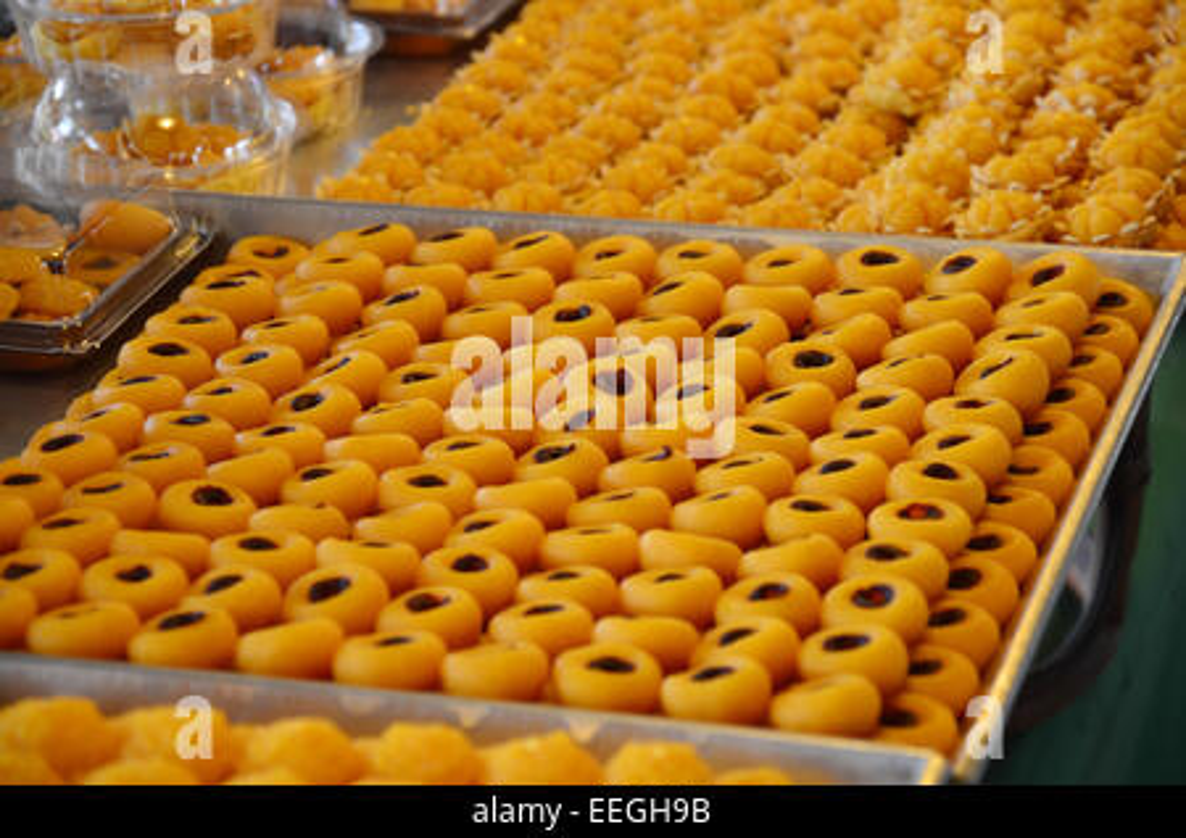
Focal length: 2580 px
Report the depth value at the clear plastic container at (159, 133). In m, please. roughly 1.24 m
